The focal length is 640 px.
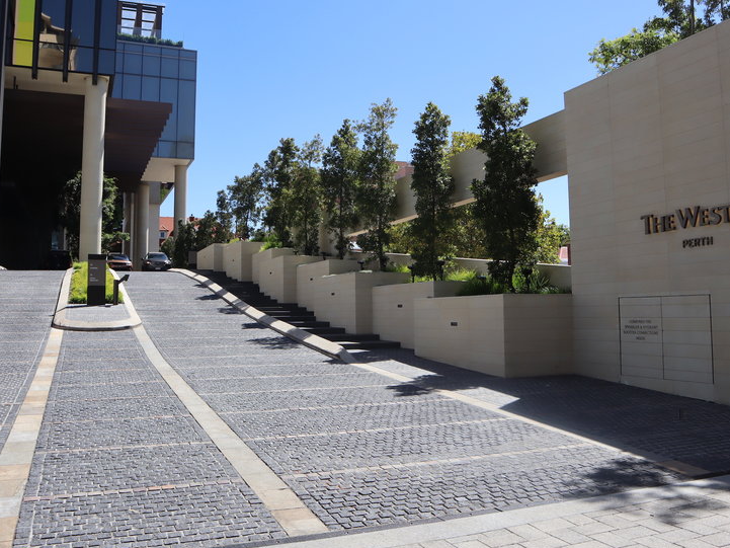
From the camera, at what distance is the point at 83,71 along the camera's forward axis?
3148 centimetres

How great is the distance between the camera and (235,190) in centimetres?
4095

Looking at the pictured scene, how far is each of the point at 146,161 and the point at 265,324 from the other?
2860 cm

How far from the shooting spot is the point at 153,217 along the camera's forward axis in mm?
63471

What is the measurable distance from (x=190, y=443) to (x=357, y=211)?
12806 millimetres

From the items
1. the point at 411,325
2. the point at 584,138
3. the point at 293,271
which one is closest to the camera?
the point at 584,138

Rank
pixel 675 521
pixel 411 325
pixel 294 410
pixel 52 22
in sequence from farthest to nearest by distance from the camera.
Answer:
pixel 52 22 → pixel 411 325 → pixel 294 410 → pixel 675 521

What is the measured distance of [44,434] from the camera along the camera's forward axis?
7.34 meters

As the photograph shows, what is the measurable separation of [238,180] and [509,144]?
97.1 ft

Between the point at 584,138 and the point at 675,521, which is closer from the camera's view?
the point at 675,521

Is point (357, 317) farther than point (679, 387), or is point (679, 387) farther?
point (357, 317)

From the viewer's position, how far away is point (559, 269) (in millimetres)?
14491

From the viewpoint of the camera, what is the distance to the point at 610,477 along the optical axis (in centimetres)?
613

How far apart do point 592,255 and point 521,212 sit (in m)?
1.96

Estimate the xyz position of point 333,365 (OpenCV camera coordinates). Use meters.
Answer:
(-0.64, 1.87, 13.34)

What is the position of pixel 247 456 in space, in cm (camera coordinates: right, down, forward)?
(-120, 186, 666)

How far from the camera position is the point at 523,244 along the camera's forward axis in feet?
44.6

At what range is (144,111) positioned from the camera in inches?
1374

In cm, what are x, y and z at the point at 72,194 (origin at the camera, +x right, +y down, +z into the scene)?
(-1846, -500, 4074)

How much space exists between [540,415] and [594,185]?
17.6 ft

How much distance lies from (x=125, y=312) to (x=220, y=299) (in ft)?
16.3

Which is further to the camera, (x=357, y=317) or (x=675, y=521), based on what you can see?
(x=357, y=317)

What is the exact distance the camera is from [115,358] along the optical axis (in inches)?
502
